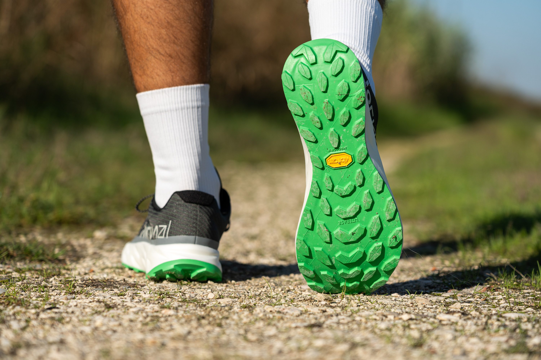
> Distance of the green rubber outsole at column 340, row 175 relative to the grey midsole stripe at column 180, row 241? Spell it out.
Twenty centimetres
> Using depth, how far is the ribbed sock cuff at column 173, row 99 from the black mesh upper at column 188, row 216? Spell it out.
Fourteen centimetres
> Can you measure the point at column 363, row 97 to the point at column 159, row 248? Spell it out.
Twenty-nine centimetres
> Estimate the camera's range to the black mesh upper at column 188, row 216. Spell it out.
Seventy-nine centimetres
> What's the camera's distance to the white midsole at column 166, row 254? Spell it out.
Seventy-seven centimetres
> how far apart the white crew sock at column 179, row 140 and the white midsole at column 166, row 254
Spell it out.
Thirteen centimetres
> If I'm looking through this camera, how far away is the white crew sock at column 179, row 140? Spell it out.
Eighty centimetres
> At what distance from the camera does the green rubber outsole at column 340, row 175 appear? Spell it out.
Seventy-one centimetres
